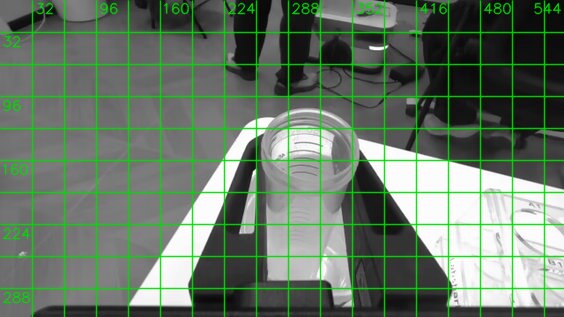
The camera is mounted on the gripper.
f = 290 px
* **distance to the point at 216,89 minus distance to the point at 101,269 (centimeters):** 66
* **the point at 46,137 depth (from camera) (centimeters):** 128
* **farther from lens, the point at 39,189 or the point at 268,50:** point at 268,50
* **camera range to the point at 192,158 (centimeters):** 122
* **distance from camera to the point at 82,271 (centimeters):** 88
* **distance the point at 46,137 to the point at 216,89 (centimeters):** 82
